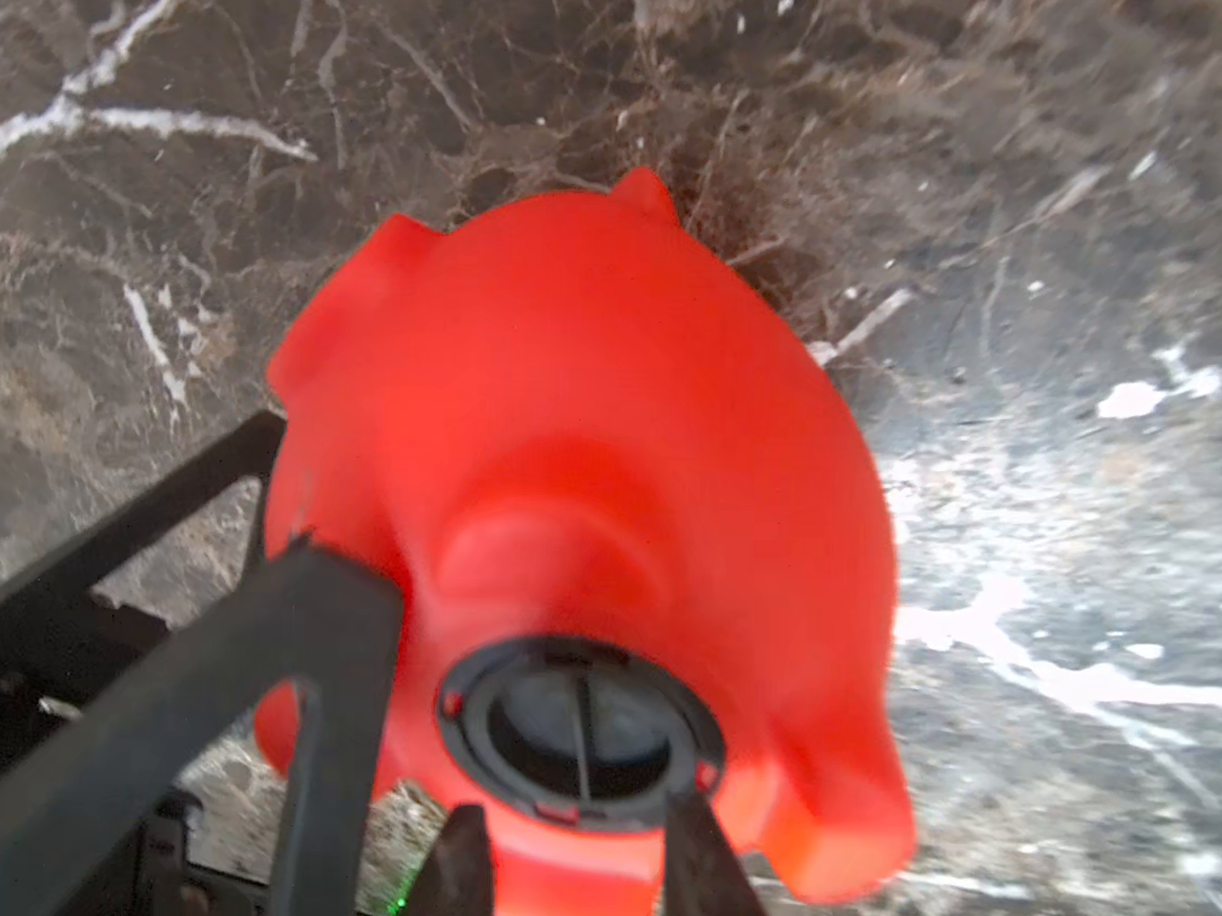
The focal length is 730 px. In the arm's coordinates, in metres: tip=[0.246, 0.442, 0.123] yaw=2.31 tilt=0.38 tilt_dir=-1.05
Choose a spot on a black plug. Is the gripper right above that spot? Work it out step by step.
Black plug: pixel (582, 732)
Spot straight below the gripper: (610, 773)
Gap right in the image ~ -0.004 m
Gap up in the image ~ 0.008 m
Image right, in the arm's axes = (cos(yaw), sin(yaw)) = (cos(2.31), sin(2.31)) = (-0.674, 0.739)
Image up, in the arm's axes = (-sin(yaw), cos(yaw)) = (-0.739, -0.674)
Move = gap right * image right + gap up * image up = -0.004 * (-0.674, 0.739) + 0.008 * (-0.739, -0.674) = (-0.003, -0.008) m
Target = tip + move = (0.246, 0.442) + (-0.003, -0.008) = (0.243, 0.434) m
Distance to move = sqrt((-0.003)**2 + (-0.008)**2) = 0.009 m
Lined up (within 0.02 m)? 0.009 < 0.02, so yes
